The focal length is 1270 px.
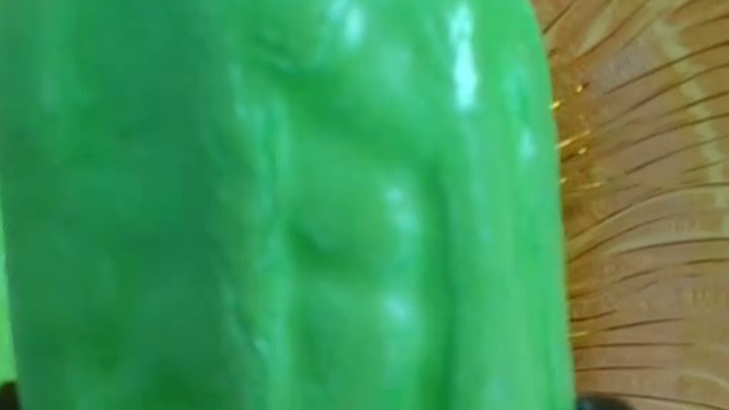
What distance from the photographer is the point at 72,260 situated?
0.093m

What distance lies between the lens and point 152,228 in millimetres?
90

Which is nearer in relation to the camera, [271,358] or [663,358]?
[271,358]

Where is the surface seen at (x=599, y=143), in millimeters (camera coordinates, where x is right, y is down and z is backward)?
(40, -11, -221)

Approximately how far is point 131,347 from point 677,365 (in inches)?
6.00

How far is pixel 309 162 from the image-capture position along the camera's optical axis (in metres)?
0.089

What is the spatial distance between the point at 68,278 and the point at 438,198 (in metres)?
0.028

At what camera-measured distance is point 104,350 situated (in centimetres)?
9.3

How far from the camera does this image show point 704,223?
218mm

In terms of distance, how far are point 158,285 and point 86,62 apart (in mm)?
17

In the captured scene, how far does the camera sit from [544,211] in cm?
9.9

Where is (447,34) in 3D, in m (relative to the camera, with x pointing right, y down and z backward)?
(0.006, -0.012, -0.092)

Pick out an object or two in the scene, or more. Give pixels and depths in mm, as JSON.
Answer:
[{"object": "held gourd", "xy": [287, 209], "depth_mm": 89}]

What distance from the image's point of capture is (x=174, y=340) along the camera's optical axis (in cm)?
9.1

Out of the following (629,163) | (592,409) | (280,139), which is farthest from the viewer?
(629,163)

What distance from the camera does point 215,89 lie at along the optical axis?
88mm

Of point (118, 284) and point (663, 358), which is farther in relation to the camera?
point (663, 358)
